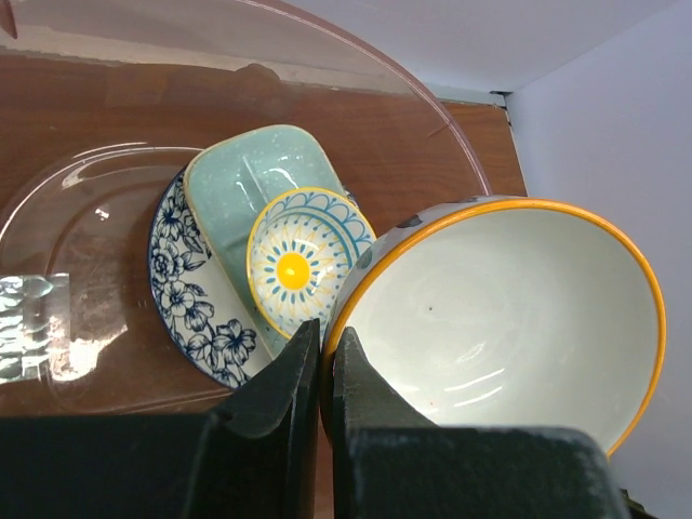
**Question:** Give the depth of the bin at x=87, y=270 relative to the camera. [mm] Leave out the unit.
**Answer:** 319

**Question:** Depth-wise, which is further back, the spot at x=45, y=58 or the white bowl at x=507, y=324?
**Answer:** spot at x=45, y=58

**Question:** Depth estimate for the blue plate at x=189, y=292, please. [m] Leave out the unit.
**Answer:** 0.32

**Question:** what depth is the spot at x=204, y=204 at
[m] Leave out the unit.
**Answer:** 0.32

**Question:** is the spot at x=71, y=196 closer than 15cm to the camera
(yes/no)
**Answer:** No

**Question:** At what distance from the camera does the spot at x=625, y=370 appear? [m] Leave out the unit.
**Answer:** 0.15

